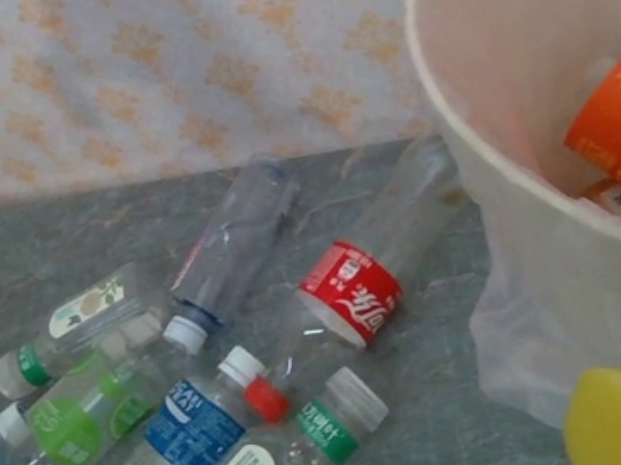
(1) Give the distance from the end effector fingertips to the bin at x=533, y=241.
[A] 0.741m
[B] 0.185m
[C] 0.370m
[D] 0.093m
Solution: [D]
